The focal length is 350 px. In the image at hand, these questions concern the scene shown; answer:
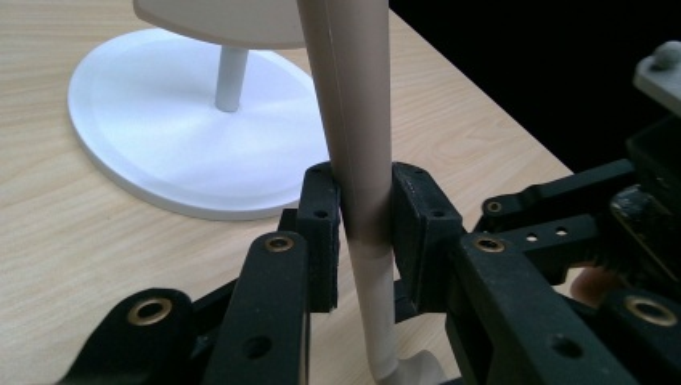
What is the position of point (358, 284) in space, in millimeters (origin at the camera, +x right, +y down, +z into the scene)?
(7, 34, 129)

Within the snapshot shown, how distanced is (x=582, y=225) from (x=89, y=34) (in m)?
0.369

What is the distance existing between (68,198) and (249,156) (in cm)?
11.4

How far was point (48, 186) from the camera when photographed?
20.3 centimetres

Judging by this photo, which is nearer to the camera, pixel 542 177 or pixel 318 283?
pixel 318 283

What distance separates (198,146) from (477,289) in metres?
0.230

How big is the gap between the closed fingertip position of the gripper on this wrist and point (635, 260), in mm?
98

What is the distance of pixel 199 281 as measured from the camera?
205mm

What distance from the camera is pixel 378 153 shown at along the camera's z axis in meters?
0.088

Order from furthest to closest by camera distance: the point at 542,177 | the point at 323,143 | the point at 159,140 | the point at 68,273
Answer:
the point at 542,177
the point at 323,143
the point at 159,140
the point at 68,273

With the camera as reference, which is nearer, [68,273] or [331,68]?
[331,68]

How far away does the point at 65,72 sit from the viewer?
0.256 meters

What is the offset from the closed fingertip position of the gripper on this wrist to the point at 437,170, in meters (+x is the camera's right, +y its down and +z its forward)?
(0.093, -0.025, 0.255)

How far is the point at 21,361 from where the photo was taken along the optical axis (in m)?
0.154

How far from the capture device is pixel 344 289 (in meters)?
0.239

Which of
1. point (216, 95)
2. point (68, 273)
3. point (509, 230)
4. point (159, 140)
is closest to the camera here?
point (509, 230)

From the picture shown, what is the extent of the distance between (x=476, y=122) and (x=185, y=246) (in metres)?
0.399

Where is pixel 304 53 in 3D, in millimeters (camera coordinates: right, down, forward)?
(-41, -162, 404)

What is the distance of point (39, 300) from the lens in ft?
0.553

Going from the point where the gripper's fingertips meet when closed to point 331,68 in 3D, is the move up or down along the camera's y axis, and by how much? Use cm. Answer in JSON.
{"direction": "up", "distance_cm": 2.8}

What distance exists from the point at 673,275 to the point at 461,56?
136.3cm

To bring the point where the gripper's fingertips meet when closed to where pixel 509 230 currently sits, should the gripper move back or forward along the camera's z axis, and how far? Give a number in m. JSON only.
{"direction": "forward", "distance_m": 0.036}

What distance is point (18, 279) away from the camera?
0.171 meters

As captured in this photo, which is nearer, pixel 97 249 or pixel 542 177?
pixel 97 249

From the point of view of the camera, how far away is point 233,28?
0.626 ft

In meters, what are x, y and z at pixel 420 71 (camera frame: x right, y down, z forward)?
(0.114, -0.174, 0.497)
